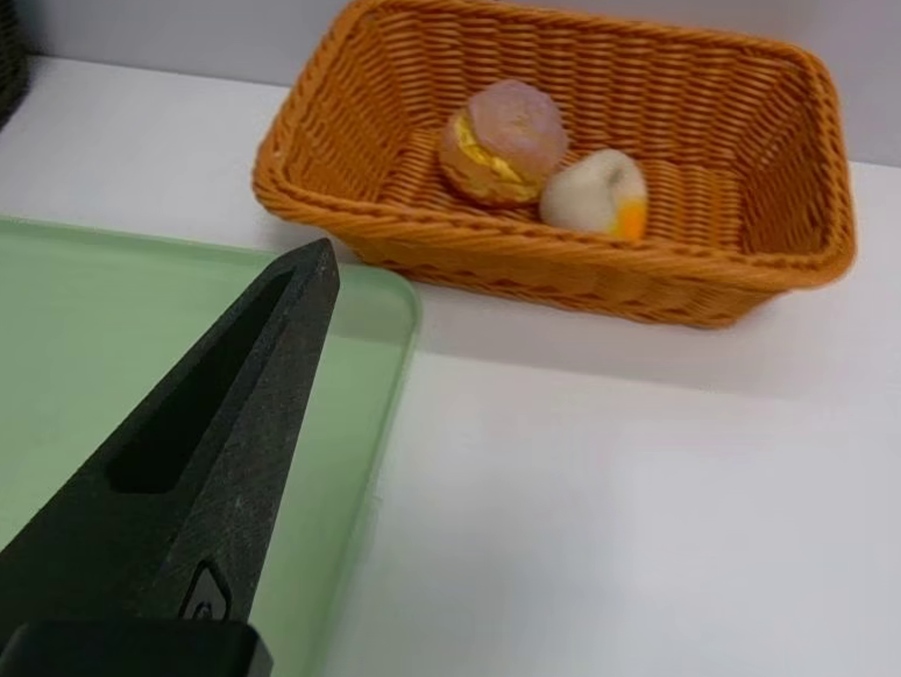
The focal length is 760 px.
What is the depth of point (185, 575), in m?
0.069
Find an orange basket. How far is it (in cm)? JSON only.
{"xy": [563, 262], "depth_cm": 34.8}
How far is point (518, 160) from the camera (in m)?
0.427
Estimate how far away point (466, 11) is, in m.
0.463
